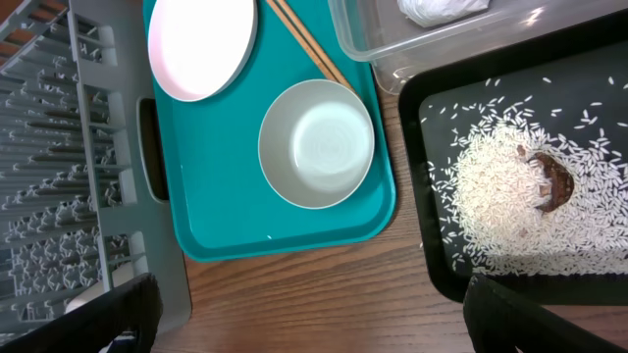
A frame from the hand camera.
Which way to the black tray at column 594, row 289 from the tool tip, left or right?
right

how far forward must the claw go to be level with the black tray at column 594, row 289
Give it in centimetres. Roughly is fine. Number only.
11

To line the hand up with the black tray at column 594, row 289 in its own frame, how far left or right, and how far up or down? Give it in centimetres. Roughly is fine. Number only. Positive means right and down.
(21, 10)

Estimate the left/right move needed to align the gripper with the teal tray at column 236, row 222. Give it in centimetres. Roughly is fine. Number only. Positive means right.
-10

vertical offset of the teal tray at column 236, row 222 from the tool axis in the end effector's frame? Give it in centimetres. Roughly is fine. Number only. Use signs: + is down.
15

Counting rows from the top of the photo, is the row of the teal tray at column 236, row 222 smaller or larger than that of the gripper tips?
smaller

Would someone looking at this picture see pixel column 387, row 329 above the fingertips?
no

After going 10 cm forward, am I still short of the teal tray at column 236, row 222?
yes

